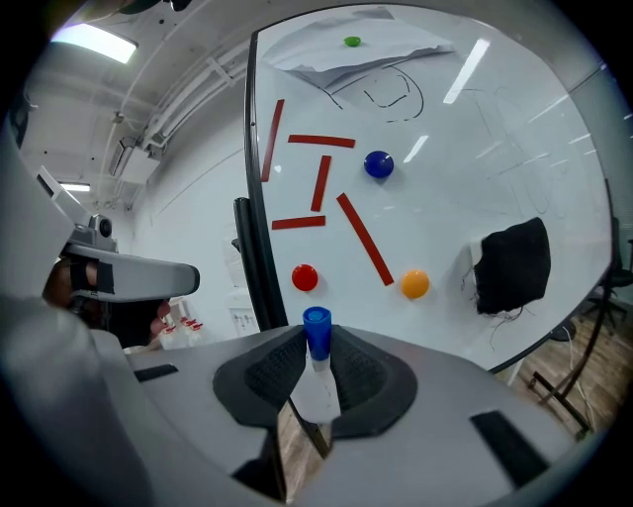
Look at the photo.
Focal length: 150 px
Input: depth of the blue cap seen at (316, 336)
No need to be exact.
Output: 10 cm.
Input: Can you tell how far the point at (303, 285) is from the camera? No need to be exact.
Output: 16 cm.
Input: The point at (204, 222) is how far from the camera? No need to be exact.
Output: 140 cm.
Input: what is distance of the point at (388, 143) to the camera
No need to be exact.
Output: 13 cm.
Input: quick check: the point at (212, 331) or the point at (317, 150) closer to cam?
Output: The point at (317, 150).
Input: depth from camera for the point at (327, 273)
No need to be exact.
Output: 16 cm.
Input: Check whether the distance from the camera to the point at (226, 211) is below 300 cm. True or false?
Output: True.
